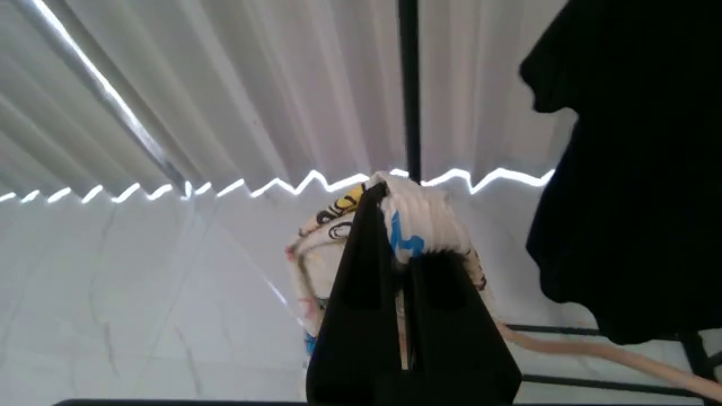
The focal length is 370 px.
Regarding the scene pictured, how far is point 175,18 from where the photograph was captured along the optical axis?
3.442 feet

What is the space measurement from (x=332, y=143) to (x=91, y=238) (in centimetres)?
110.1

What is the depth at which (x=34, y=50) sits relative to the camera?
1130 mm

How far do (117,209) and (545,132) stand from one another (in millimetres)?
1770

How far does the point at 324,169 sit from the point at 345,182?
4.38 inches

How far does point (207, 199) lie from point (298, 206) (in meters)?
0.419

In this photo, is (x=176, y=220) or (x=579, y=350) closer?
(x=579, y=350)

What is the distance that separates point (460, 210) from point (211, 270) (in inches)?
37.88

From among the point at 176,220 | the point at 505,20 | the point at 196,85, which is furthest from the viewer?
the point at 176,220

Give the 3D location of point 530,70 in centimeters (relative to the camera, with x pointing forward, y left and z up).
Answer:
(56.1, -26.8, 21.0)

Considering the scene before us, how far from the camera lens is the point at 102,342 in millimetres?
1263

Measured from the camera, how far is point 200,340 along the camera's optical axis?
4.016ft

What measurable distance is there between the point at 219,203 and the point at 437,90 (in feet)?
3.247

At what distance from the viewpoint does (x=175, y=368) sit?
1182mm

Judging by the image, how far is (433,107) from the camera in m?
1.263

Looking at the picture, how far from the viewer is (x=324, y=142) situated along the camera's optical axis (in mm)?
1436

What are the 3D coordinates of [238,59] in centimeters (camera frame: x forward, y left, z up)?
(115.5, 37.8, 46.6)

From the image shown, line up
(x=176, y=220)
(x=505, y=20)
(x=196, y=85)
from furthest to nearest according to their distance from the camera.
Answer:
(x=176, y=220), (x=196, y=85), (x=505, y=20)

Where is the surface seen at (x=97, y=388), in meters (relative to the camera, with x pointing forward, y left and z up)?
(1.172, 0.843, -0.593)

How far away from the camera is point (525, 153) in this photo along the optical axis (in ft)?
4.412

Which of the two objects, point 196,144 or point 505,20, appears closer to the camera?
point 505,20

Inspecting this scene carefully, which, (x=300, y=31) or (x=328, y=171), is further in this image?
(x=328, y=171)

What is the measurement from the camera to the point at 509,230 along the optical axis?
128.8 centimetres
